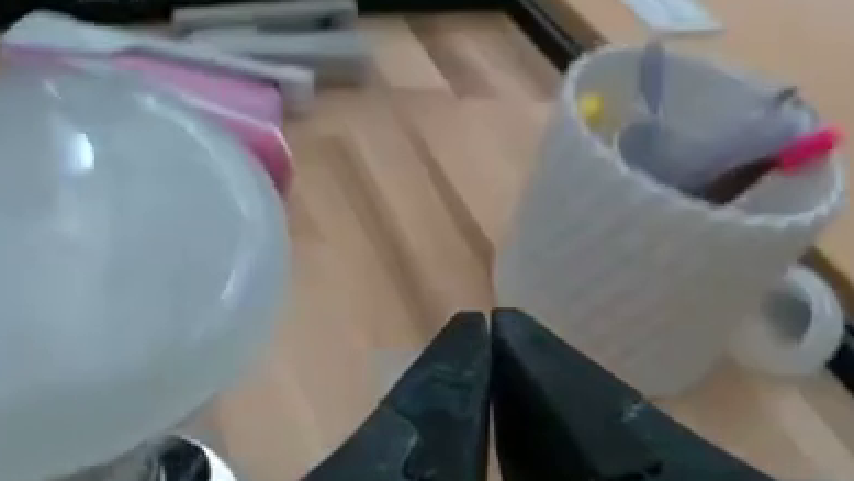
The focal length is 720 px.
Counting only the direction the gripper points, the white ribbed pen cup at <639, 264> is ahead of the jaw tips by 15 cm.
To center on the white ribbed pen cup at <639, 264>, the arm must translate right.
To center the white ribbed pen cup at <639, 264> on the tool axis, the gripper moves 7 cm right and 5 cm down.
